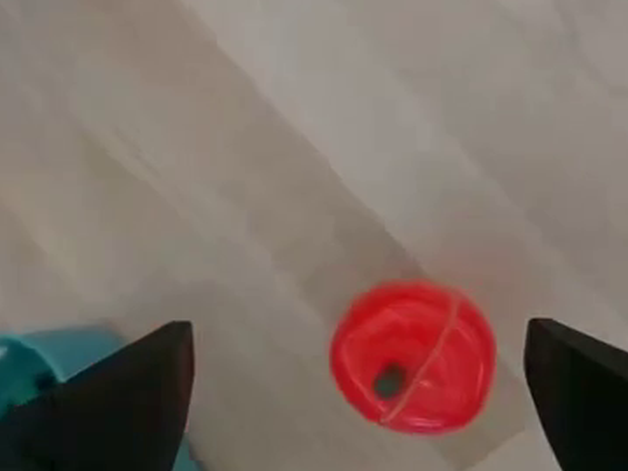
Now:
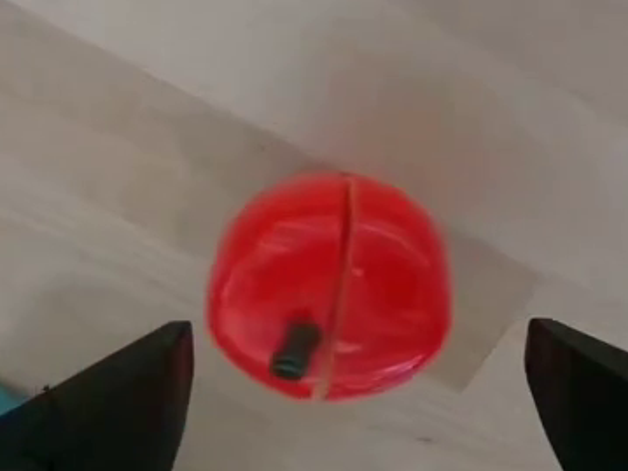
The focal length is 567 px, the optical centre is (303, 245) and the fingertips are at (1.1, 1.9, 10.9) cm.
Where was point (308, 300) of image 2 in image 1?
[406, 356]
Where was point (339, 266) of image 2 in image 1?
[433, 342]
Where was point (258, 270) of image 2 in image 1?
[381, 326]
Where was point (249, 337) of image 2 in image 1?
[358, 367]
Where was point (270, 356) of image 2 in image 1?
[370, 382]
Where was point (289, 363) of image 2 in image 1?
[382, 389]
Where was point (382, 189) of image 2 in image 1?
[471, 305]
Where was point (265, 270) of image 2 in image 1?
[385, 328]
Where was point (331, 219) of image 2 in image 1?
[438, 311]
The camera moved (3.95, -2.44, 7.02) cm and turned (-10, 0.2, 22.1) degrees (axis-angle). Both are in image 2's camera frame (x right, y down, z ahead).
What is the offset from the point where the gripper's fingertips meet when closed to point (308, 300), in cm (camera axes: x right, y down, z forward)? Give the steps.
Same point in image 1: (406, 356)
Lens distortion: small
With the camera's turn undone = (406, 356) rotated by (10, -0.2, -22.1) degrees = (418, 212)
Shift in x = 418 − 308 = 110 px
Pixels from centre = 418 − 303 = 115 px
Depth = (focal length × move right − pixels from centre × move ahead) / shift = (567 × 3.95 − 115 × 7.02) / 110 = (2239.65 − 807.3) / 110 = 1432.35 / 110 = 13.0 cm
Right of the camera = (x − centre x) × depth / focal length = (308 − 303) × 13.0 / 567 = 0.1 cm
Down from the camera = (y − centre y) × depth / focal length = (300 − 245) × 13.0 / 567 = 1.3 cm
From the fingertips = (right, down, depth) − fingertips = (0.1, 1.3, 13.0) − (1.1, 1.9, 10.9) = (-1.0, -0.6, 2.1) cm
Would closing now pinch that exact spot? no
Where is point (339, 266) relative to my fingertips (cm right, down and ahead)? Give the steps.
Same point in image 1: (433, 342)
Lens distortion: small
With the camera's turn undone = (433, 342) rotated by (10, -0.2, -22.1) degrees = (438, 189)
Shift in x = 438 − 339 = 99 px
Pixels from centre = 438 − 303 = 135 px
Depth = (focal length × move right − pixels from centre × move ahead) / shift = (567 × 3.95 − 135 × 7.02) / 99 = (2239.65 − 947.7) / 99 = 1291.95 / 99 = 13.1 cm
Right of the camera = (x − centre x) × depth / focal length = (339 − 303) × 13.1 / 567 = 0.8 cm
Down from the camera = (y − centre y) × depth / focal length = (266 − 245) × 13.1 / 567 = 0.5 cm
From the fingertips = (right, down, depth) − fingertips = (0.8, 0.5, 13.1) − (1.1, 1.9, 10.9) = (-0.3, -1.4, 2.2) cm
Would closing now pinch that exact spot? no
